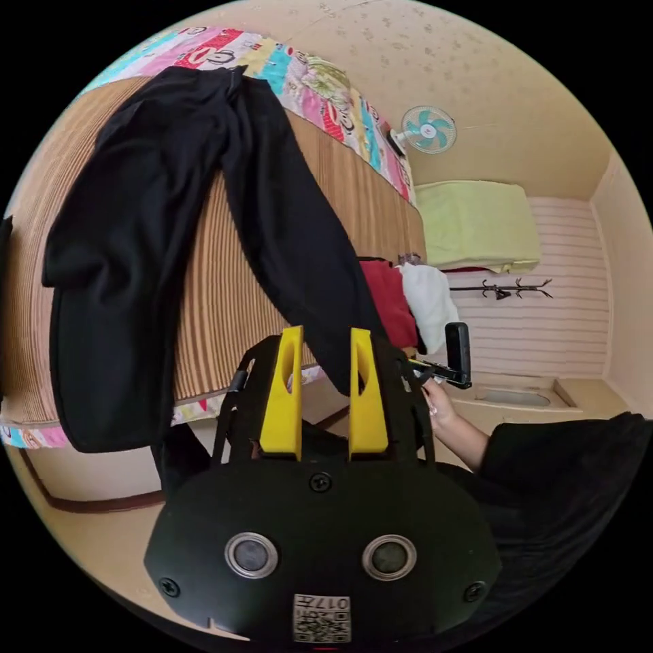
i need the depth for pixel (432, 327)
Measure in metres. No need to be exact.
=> 0.53
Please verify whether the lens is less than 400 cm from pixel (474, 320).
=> yes
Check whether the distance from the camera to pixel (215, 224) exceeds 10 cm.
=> yes
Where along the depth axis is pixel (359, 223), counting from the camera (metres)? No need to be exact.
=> 0.55
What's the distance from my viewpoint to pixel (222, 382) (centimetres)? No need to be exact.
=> 29
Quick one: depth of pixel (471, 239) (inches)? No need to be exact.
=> 52
